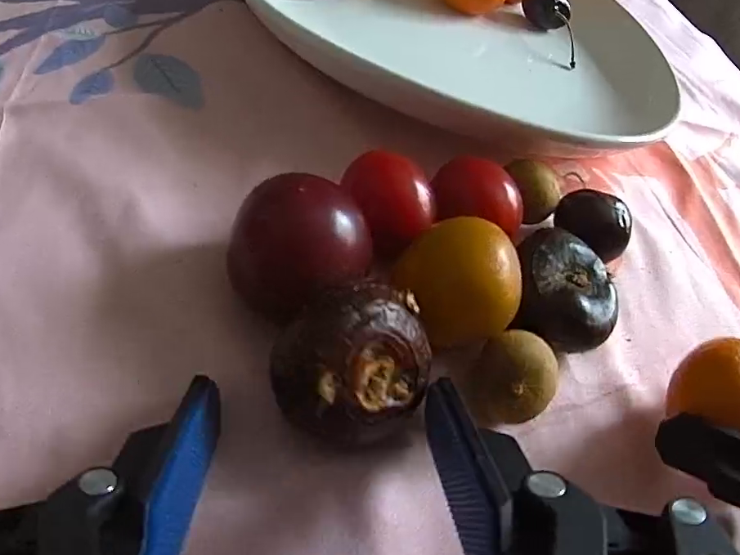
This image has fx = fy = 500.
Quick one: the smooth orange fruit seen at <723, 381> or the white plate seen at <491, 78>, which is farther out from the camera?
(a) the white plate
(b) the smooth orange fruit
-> (a) the white plate
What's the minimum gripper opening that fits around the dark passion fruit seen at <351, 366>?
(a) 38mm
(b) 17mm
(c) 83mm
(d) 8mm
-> (a) 38mm
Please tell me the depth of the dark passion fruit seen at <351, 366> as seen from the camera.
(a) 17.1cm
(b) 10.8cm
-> (b) 10.8cm
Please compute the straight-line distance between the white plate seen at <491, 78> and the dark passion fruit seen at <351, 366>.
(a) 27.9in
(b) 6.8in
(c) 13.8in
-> (b) 6.8in
